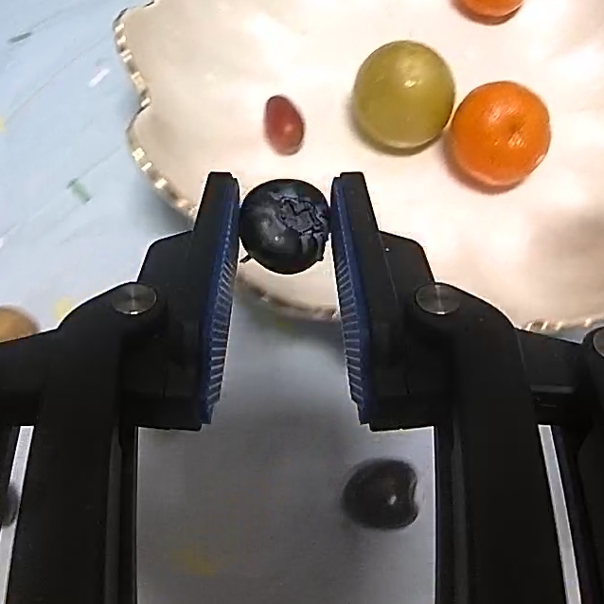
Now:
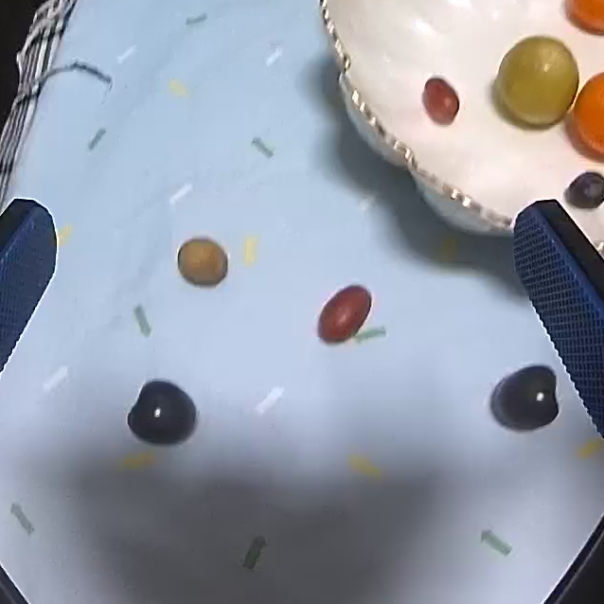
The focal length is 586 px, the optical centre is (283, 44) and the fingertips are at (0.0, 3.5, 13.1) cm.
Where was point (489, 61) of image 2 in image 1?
[348, 71]
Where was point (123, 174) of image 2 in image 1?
out of view
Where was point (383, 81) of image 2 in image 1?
[207, 108]
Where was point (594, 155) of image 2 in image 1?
[474, 185]
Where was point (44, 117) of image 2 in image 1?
out of view
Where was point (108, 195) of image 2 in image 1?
out of view
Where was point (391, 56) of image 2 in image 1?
[223, 73]
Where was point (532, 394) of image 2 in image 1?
[385, 495]
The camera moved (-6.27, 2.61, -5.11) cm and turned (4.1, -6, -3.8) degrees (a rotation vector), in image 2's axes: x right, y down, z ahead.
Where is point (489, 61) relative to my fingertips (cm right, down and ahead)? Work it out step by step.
Same point in image 1: (348, 71)
Lens distortion: too large to triangulate
Estimated depth ≈ 35.0 cm
Right of the camera ≈ 12.9 cm
Down from the camera ≈ 1.0 cm
From the fingertips = (right, down, depth) − fingertips = (12.9, 1.0, 35.0) − (0.0, 3.5, 13.1) = (12.9, -2.5, 21.9) cm
Would the fingertips close on that exact spot? no
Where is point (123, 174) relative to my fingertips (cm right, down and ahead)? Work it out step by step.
Same point in image 1: out of view, so can't triangulate
Estimated depth ≈ 29.9 cm
Right of the camera ≈ -8.5 cm
Down from the camera ≈ 6.9 cm
From the fingertips = (right, down, depth) − fingertips = (-8.5, 6.9, 29.9) − (0.0, 3.5, 13.1) = (-8.5, 3.4, 16.8) cm
Would the fingertips close on that exact spot? no
